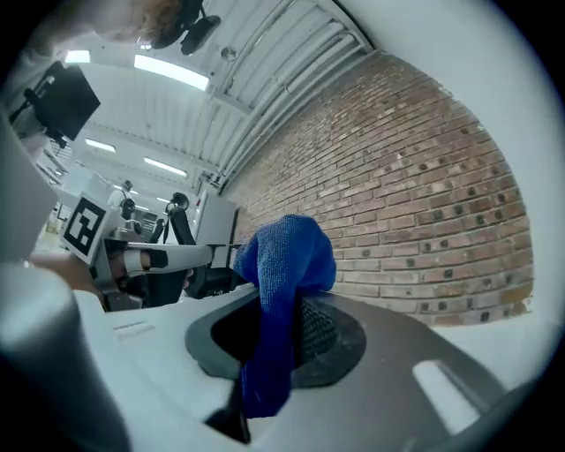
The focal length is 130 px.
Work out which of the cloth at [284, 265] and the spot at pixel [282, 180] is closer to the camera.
The cloth at [284, 265]
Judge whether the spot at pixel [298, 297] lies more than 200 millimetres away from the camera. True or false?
False
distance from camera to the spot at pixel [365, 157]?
62.3 centimetres
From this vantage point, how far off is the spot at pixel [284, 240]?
9.3 centimetres
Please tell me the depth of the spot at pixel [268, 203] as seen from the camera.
131.6 centimetres
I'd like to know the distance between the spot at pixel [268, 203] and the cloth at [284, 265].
125.3 centimetres
